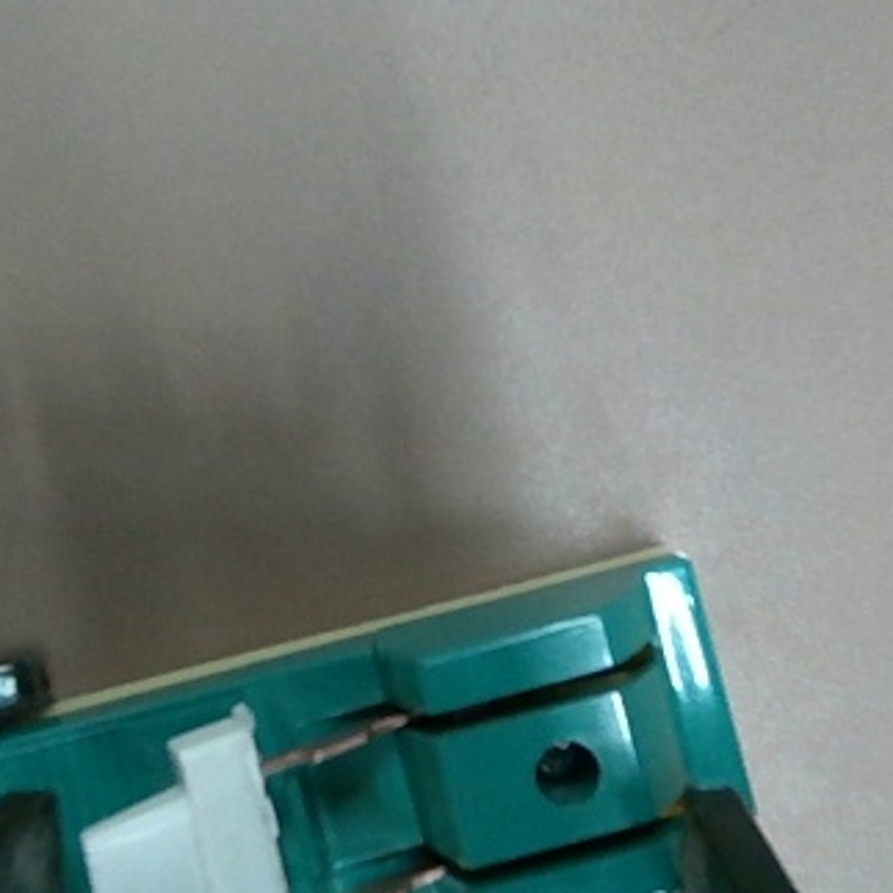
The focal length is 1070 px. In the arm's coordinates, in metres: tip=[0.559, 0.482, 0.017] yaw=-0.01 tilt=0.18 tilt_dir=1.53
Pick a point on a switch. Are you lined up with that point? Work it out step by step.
Switch: at (515, 750)
Where the gripper would land: (367, 833)
Offset right in the image ≈ 0.021 m
Offset up in the image ≈ 0.015 m
Image right, in the arm's axes = (cos(yaw), sin(yaw)) = (cos(-0.01), sin(-0.01)) = (1.000, -0.010)
Image up, in the arm's axes = (-sin(yaw), cos(yaw)) = (0.010, 1.000)
Move = offset right · image right + offset up · image up = 0.021 · (1.000, -0.010) + 0.015 · (0.010, 1.000) = (0.021, 0.015) m
New position = tip + move = (0.559, 0.482) + (0.021, 0.015) = (0.580, 0.497) m
Distance to move = √(0.021² + 0.015²) = 0.026 m
Lined up (within 0.02 m)? 0.026 ≥ 0.02, so no
